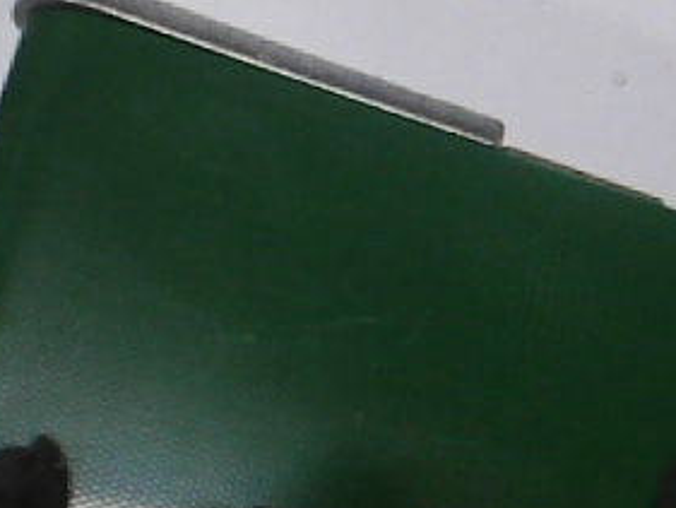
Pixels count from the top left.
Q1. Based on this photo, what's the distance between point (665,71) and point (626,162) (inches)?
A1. 1.1 inches

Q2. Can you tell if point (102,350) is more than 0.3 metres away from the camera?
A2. no

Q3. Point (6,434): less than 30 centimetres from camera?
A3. yes

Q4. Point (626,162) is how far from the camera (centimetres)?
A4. 28.7 centimetres

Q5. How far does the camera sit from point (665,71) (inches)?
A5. 11.7 inches

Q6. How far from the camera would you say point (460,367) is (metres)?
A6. 0.187 metres

